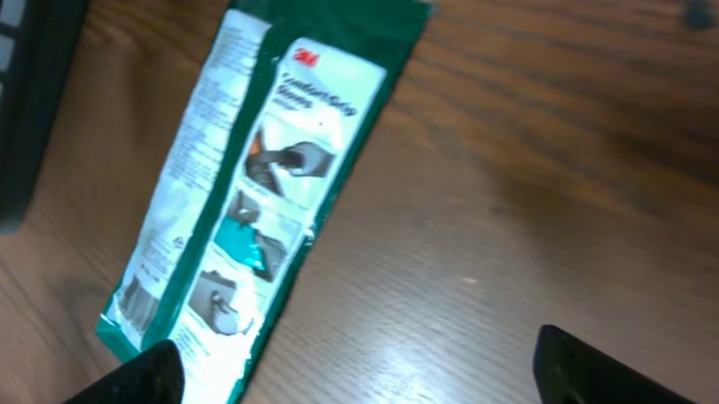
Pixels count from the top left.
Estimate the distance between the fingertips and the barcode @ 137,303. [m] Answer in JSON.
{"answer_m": 0.244}
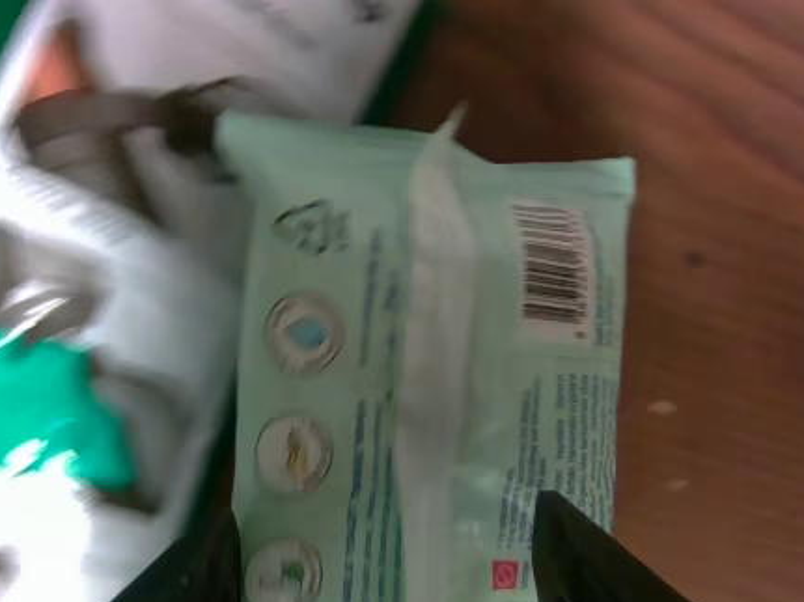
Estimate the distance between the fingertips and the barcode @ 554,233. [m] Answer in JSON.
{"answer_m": 0.062}
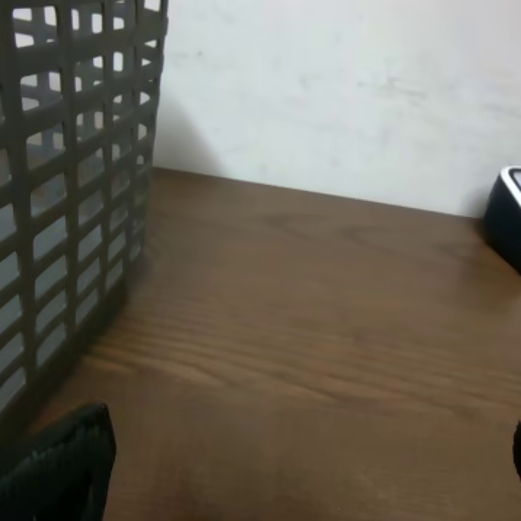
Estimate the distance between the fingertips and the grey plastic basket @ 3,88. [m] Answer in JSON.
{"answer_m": 0.155}
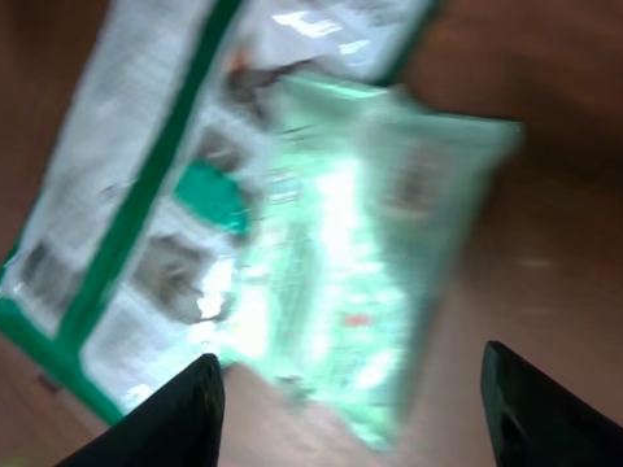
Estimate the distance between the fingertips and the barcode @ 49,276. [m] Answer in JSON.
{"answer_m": 0.192}
